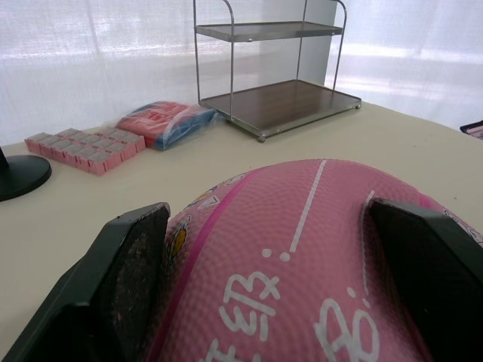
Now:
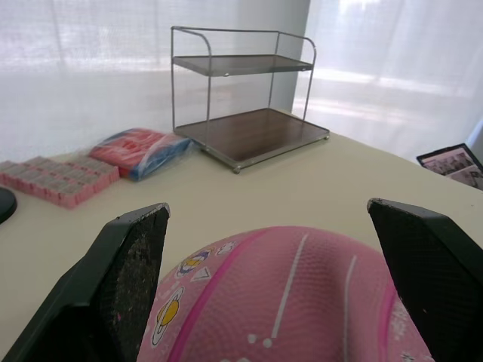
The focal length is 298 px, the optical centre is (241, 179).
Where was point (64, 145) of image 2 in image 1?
[95, 119]
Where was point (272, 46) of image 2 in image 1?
[300, 12]
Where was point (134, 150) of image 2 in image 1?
[159, 121]
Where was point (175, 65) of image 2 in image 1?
[198, 35]
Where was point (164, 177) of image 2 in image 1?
[188, 146]
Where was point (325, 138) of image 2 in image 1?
[357, 107]
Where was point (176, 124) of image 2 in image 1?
[202, 96]
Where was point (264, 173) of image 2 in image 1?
[290, 142]
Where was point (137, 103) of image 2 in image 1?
[163, 77]
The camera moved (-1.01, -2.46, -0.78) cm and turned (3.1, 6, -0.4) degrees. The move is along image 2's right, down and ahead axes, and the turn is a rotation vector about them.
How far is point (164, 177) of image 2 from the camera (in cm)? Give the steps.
In image 1: (188, 146)
Lens distortion: small
Without the rotation = (188, 146) rotated by (-3.1, -6, 0.4) degrees = (156, 161)
Disparity in y = 161 - 177 = -16 px
Pixels from centre = 161 - 179 = -18 px
Depth = (focal length * move down - pixels from centre * move ahead) / disparity = (298 * (-2.46) - (-18) * (-0.78)) / (-16) = (-733.08 - 14.04) / (-16) = -747.12 / (-16) = 46.7 cm
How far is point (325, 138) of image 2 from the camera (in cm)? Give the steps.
In image 1: (357, 107)
Lens distortion: small
Without the rotation = (357, 107) rotated by (-3.1, -6, 0.4) degrees = (322, 127)
Disparity in y = 127 - 138 = -11 px
Pixels from centre = 127 - 179 = -52 px
Depth = (focal length * move down - pixels from centre * move ahead) / disparity = (298 * (-2.46) - (-52) * (-0.78)) / (-11) = (-733.08 - 40.56) / (-11) = -773.64 / (-11) = 70.3 cm
